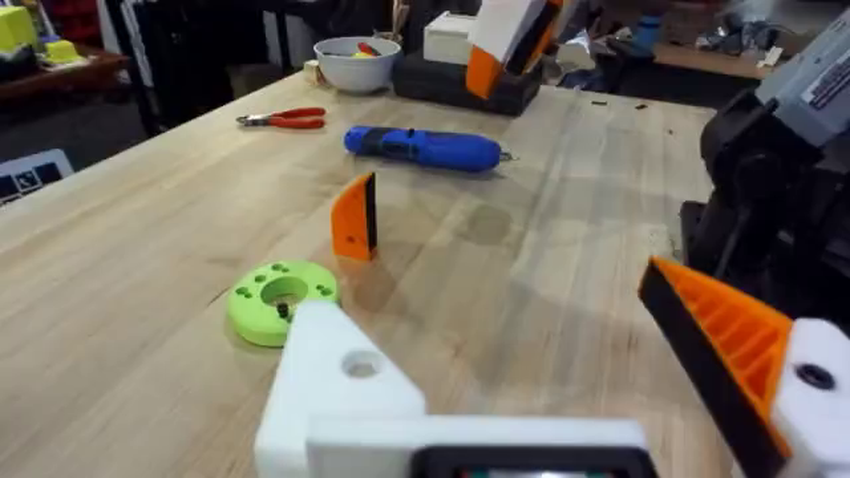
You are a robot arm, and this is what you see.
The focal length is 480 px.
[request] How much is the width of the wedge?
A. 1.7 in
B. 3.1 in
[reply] A
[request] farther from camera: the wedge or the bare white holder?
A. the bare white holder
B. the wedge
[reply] B
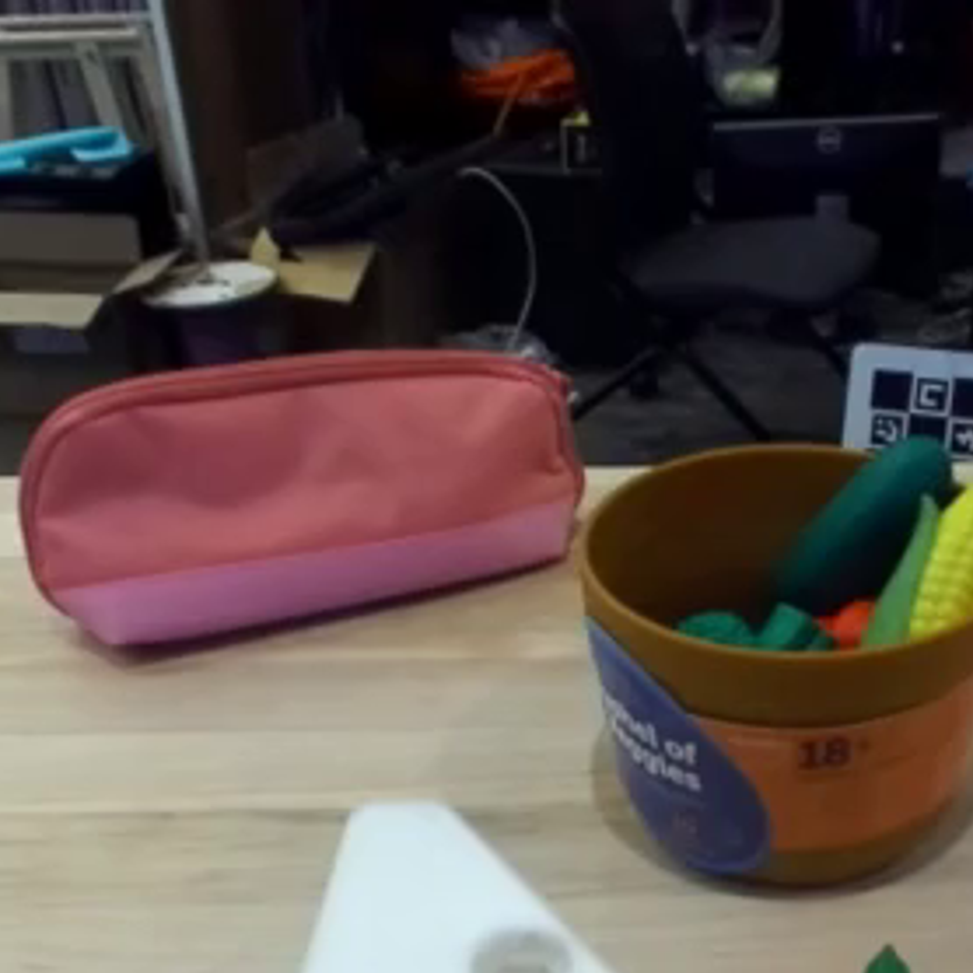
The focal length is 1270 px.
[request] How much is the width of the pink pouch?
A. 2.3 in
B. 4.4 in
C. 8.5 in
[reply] B
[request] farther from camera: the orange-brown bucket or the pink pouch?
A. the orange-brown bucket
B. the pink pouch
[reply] B
